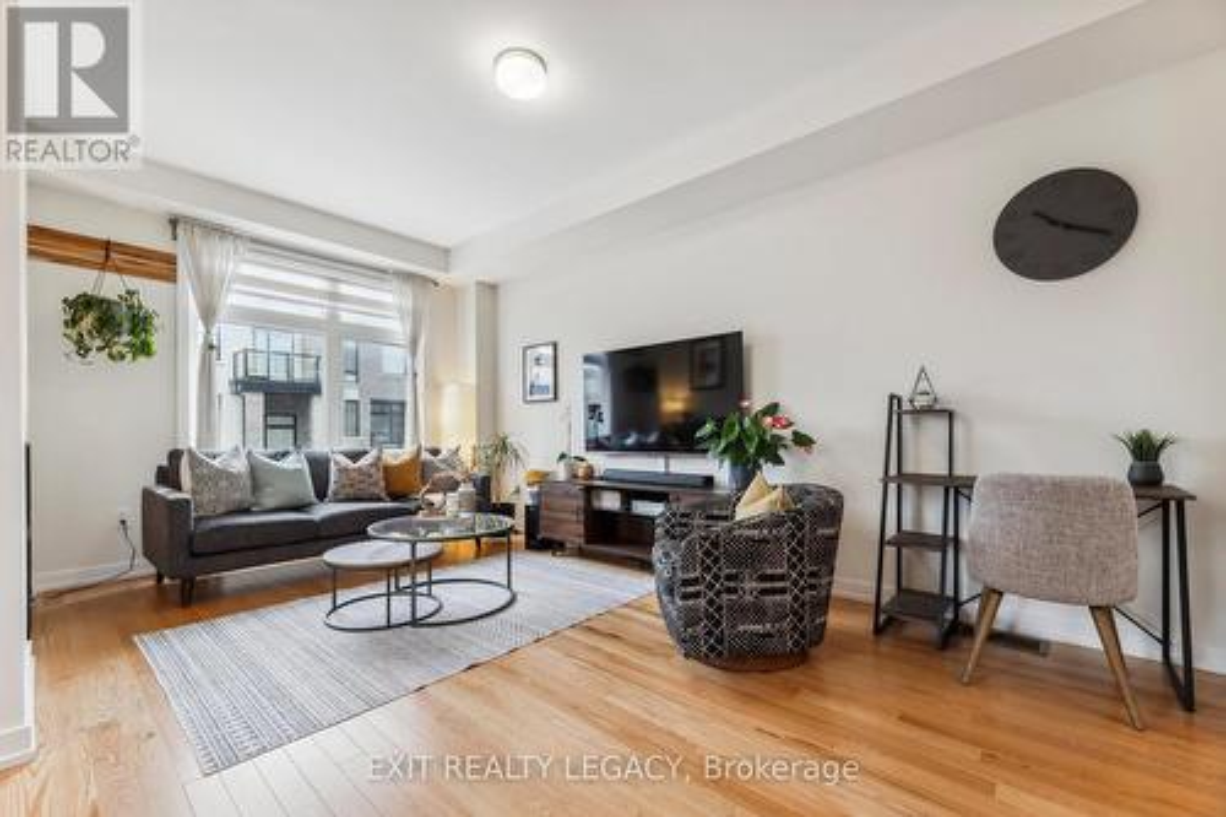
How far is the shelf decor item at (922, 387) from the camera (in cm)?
295.5
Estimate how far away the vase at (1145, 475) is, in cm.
221.5
